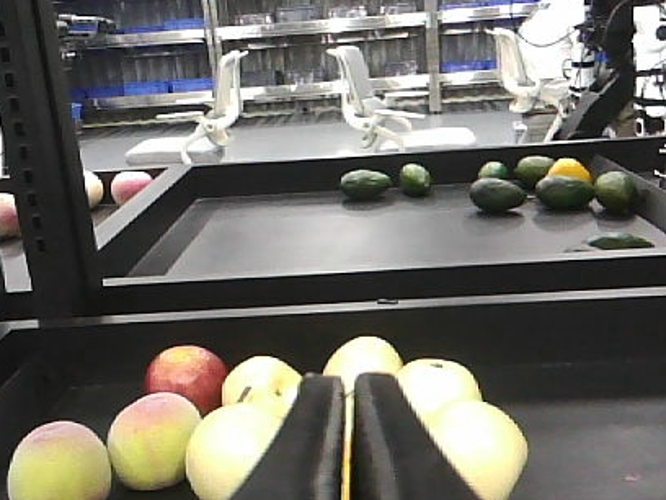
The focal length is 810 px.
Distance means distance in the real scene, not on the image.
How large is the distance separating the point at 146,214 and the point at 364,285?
0.506 meters

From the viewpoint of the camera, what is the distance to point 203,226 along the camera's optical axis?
4.615 feet

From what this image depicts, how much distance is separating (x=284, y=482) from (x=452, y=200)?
140.9 centimetres

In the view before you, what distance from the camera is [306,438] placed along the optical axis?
3.73 inches

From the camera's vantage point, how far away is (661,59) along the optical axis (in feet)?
7.337

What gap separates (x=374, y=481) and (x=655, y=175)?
156.3 cm

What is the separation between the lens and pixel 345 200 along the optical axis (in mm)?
1526

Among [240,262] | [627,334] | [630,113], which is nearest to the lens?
[627,334]

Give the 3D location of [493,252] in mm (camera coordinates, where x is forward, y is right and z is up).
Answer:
(1158, 232, -4)

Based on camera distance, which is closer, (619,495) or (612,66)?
(619,495)

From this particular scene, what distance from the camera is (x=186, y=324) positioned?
83.3cm

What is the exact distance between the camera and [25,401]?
808mm

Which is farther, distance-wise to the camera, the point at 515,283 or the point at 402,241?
the point at 402,241

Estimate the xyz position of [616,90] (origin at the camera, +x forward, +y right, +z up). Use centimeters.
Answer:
(236.9, 83.6, 47.1)

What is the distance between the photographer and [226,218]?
1.460 m

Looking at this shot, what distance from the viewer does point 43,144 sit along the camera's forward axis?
0.827 m

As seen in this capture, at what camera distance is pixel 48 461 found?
2.007 ft

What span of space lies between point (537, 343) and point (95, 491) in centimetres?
44.1

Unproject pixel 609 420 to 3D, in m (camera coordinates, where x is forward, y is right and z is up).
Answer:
(0.704, 0.240, -0.148)

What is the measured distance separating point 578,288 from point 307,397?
2.774 feet

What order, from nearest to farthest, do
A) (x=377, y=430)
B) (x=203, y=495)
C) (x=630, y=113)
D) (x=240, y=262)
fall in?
(x=377, y=430)
(x=203, y=495)
(x=240, y=262)
(x=630, y=113)

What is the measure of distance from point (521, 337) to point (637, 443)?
0.175 meters

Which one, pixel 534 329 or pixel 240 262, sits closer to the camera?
pixel 534 329
